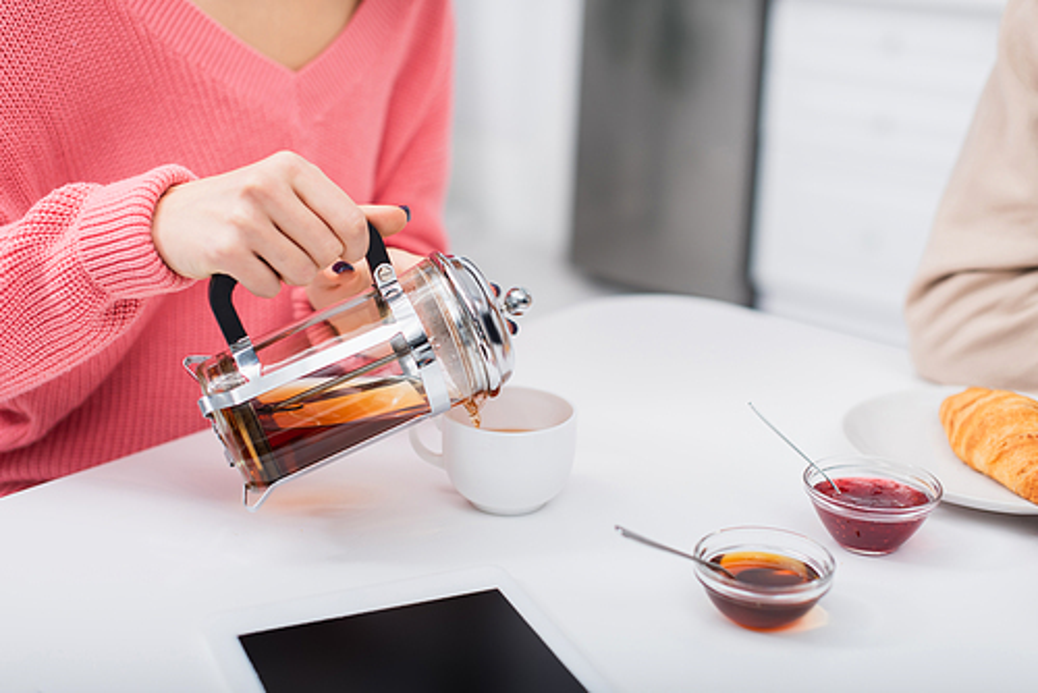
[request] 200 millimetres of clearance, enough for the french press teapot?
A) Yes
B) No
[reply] A
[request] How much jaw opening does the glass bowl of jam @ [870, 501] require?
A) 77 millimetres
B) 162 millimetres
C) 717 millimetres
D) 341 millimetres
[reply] A
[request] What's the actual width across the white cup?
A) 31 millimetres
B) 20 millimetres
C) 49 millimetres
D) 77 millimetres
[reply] D
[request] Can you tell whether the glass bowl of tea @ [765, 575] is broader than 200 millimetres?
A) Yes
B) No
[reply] B
